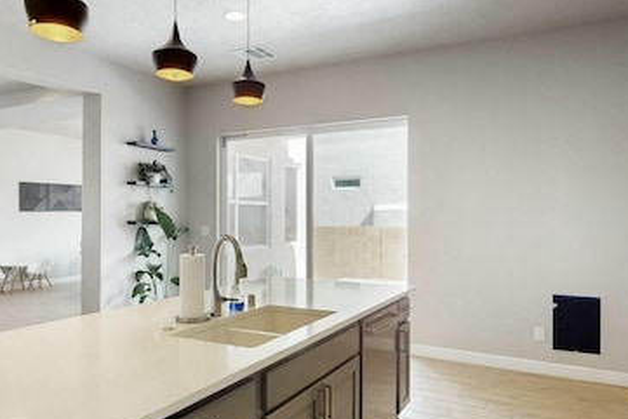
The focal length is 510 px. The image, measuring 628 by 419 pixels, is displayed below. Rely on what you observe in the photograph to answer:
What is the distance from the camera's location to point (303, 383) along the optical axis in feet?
6.29

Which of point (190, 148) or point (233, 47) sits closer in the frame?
point (233, 47)

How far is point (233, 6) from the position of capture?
3.82 m

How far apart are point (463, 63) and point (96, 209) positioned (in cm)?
383

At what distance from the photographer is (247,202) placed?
20.5 ft

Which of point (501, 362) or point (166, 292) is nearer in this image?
point (501, 362)

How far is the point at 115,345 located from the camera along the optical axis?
1753mm

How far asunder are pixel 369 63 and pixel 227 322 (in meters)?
3.72

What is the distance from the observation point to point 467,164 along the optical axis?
15.8 feet

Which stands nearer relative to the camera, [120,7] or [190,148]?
[120,7]

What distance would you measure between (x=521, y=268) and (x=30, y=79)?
15.4 ft

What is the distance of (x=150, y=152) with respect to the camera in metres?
5.62

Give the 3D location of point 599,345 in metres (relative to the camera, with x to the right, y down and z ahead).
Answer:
(2.28, 1.10, 4.36)

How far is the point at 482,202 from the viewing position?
4.77 meters

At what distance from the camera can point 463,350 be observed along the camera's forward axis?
4799 mm

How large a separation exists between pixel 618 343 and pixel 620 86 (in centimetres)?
205

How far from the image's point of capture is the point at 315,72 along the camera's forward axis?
5.50 meters

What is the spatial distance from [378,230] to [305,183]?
38.4 inches

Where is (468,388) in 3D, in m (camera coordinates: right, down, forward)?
(1.18, 1.40, 4.07)

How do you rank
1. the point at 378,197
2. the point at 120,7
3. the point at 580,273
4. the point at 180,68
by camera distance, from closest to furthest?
the point at 180,68, the point at 120,7, the point at 580,273, the point at 378,197

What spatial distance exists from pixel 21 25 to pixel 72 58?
25.5 inches

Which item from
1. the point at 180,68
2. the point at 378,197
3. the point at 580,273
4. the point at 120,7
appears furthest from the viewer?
the point at 378,197

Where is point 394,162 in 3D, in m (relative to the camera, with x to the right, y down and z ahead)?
(0.78, -0.47, 5.25)
